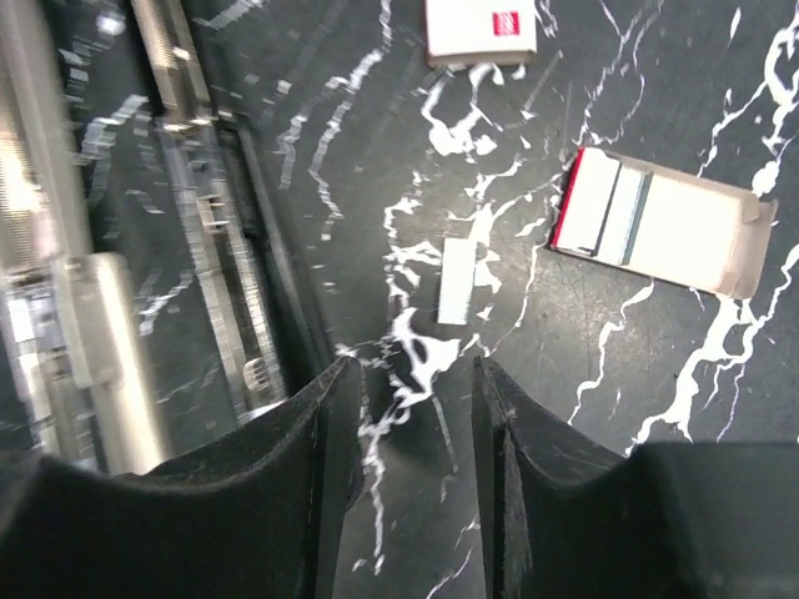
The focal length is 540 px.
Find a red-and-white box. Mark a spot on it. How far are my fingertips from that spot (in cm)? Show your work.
Where the fingertips would meet: pixel (412, 369), depth ≈ 14.9 cm
Red-and-white box: pixel (478, 31), depth ≈ 19.4 cm
Forward = object depth - fingertip depth = 19.4 - 14.9 = 4.5 cm
Right of the fingertips ≈ 2.1 cm
Down from the fingertips ≈ -11.6 cm
Distance = √(forward² + right² + down²) = √(4.5² + 2.1² + (-11.6)²) = 12.6 cm
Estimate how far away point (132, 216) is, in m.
0.204
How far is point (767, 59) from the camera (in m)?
0.207
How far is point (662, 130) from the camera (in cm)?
20.7
